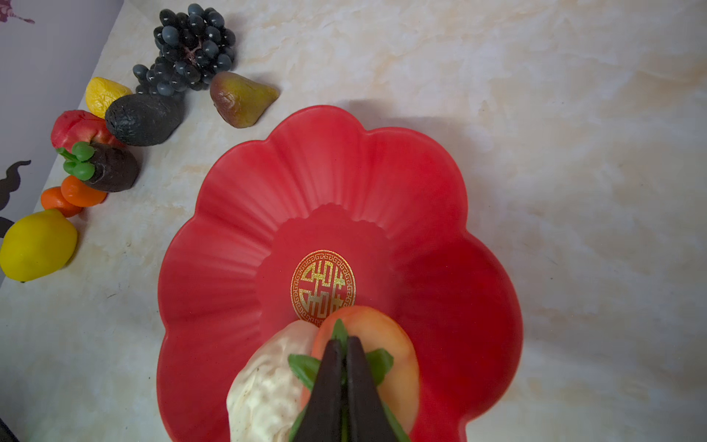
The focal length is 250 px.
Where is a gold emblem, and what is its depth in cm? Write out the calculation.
Pixel: (322, 292)
Endpoints: (292, 303), (349, 267)
Apparent size = √((349 - 292)² + (303 - 267)²) = 67 px
Real size ≈ 6.0 cm
Depth = focal length × real size / apparent size = 250 × 6.0 / 67 = 22.4 cm
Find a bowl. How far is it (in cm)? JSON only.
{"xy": [327, 223], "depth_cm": 22.2}
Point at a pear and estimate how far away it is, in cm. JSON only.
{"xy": [241, 97], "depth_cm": 25.1}
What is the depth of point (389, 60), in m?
0.242
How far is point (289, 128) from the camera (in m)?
0.201
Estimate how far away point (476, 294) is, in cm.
13.7
